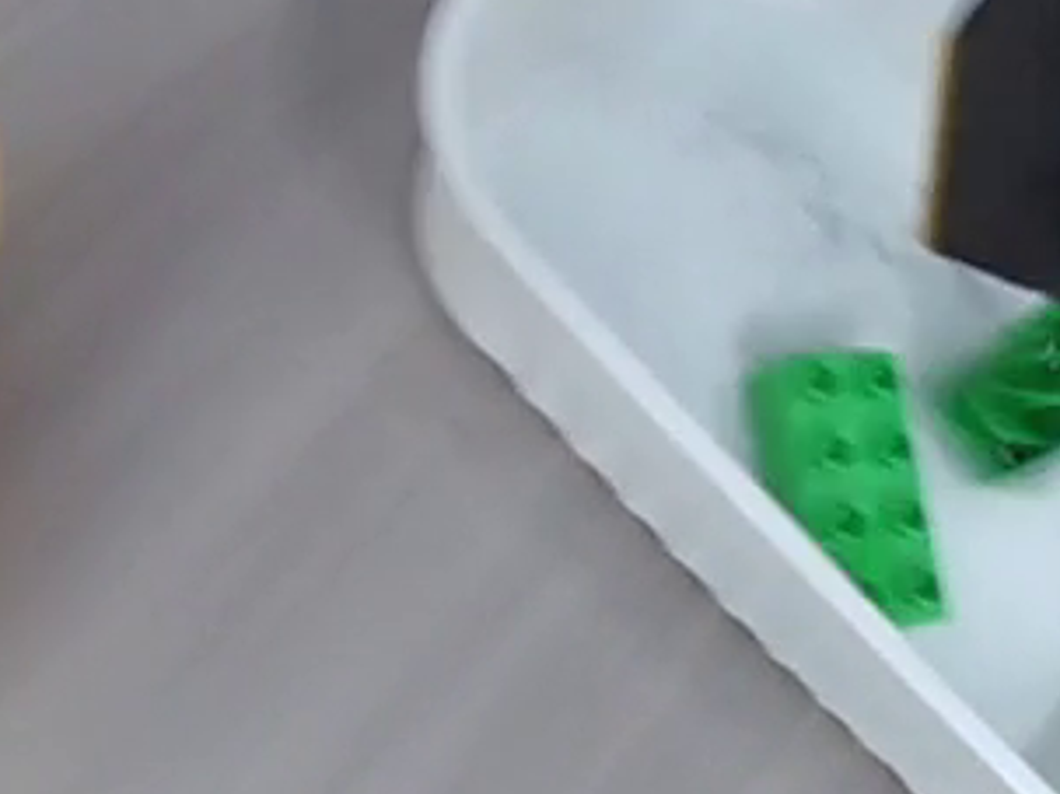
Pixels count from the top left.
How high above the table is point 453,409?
Approx. 0.0 centimeters
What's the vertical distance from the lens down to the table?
Approx. 29.3 centimeters
